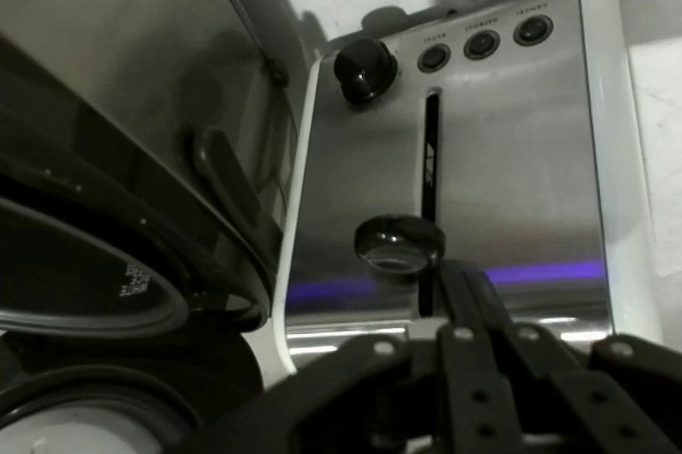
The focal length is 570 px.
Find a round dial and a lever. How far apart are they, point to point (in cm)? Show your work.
Round dial: at (365, 69), depth ≈ 26.4 cm
Lever: at (400, 243), depth ≈ 19.6 cm
Difference in the image plane ≈ 8.2 cm
Depth difference = 26.4 - 19.6 = 6.8 cm
Straight-line distance = sqrt(difference in the image plane^2 + depth difference^2) = sqrt(8.2^2 + 6.8^2) = 10.7 cm
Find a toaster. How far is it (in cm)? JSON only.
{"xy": [522, 159], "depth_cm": 22.1}
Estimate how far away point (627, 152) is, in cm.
20.7
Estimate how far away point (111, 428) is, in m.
0.303
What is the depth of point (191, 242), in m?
0.218
